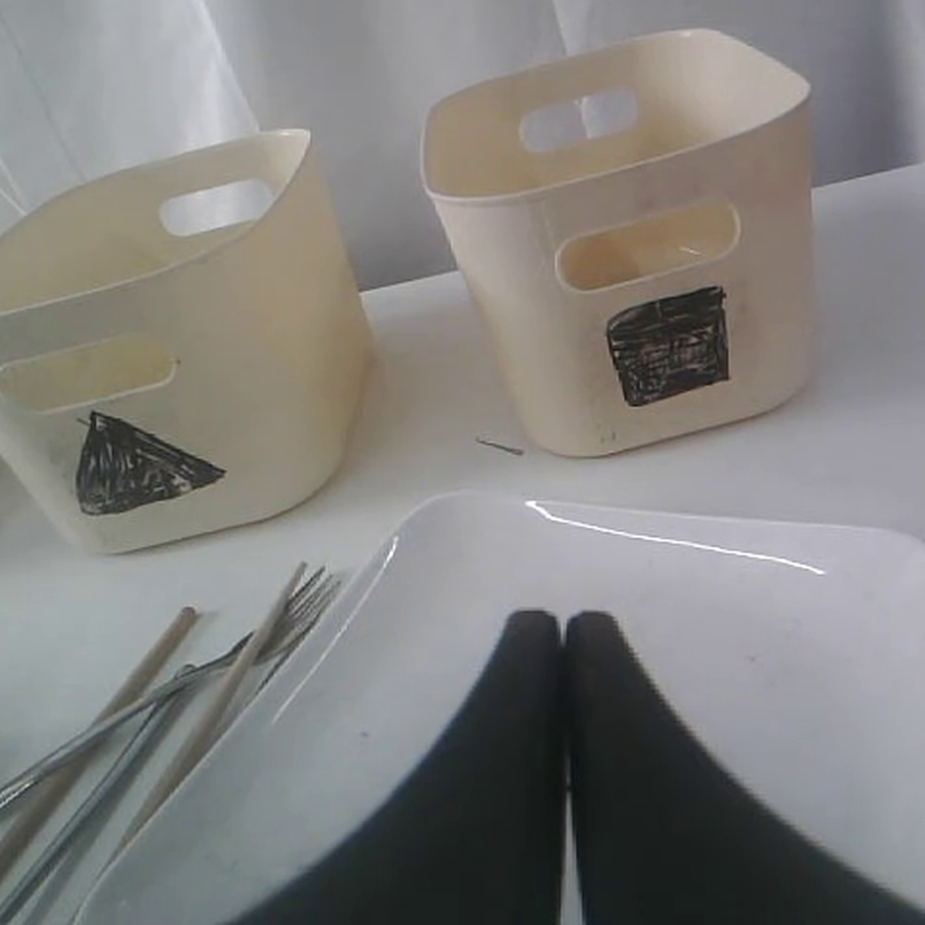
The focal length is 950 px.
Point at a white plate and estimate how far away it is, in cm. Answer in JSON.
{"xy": [802, 644], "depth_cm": 30.0}
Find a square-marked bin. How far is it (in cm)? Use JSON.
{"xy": [634, 261], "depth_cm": 55.2}
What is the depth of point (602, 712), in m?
0.090
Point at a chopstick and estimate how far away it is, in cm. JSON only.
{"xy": [70, 775], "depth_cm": 33.5}
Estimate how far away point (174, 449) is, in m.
0.418
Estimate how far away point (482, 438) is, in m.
0.464
